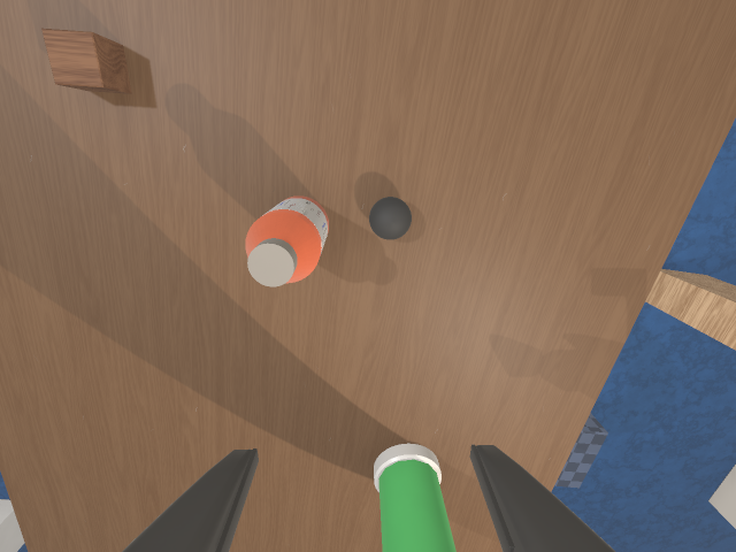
pixel (x=61, y=162) depth from viewpoint = 30.5 cm.
spatial distance the bottle at (x=286, y=242) to the ball at (x=390, y=217) = 10.3 cm.
farthest of the bottle at (x=286, y=242) and the ball at (x=390, y=217) = The ball.
